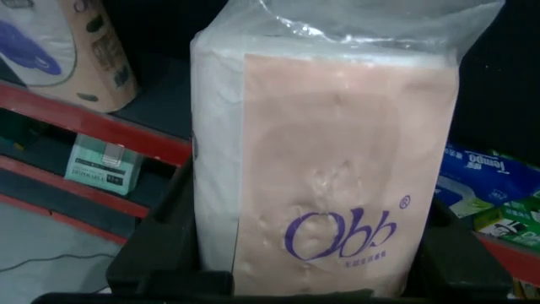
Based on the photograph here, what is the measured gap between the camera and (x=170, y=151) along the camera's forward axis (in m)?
0.37

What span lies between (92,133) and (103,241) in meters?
0.87

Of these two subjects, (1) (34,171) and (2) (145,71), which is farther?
(1) (34,171)

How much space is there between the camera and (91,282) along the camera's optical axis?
100.6 centimetres

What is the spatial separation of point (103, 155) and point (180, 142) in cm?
47.5

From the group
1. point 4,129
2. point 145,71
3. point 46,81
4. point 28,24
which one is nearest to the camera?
point 28,24

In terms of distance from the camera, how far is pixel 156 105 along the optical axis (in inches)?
15.54

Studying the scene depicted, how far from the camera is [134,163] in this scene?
2.389 feet

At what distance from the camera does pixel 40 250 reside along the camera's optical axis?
1.04 metres

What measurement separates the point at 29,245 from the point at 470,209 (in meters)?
1.41

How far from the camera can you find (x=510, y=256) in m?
0.34

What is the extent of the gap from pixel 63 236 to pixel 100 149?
0.60 metres

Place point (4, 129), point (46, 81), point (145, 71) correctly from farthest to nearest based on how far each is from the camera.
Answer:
point (4, 129), point (145, 71), point (46, 81)

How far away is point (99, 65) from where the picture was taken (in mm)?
316

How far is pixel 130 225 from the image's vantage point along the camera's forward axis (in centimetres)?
102.1

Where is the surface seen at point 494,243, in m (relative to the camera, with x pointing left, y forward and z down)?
(-0.272, 0.340, 0.111)

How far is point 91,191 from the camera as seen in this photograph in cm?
72.5

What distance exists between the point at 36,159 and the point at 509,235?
1.03 meters

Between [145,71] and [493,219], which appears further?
[145,71]

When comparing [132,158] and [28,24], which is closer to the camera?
[28,24]

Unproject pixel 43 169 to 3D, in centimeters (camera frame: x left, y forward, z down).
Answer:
(62.7, 74.4, 4.4)

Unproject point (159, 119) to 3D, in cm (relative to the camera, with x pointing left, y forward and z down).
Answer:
(15.9, 38.4, -4.7)

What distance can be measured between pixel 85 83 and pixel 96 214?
88.9cm
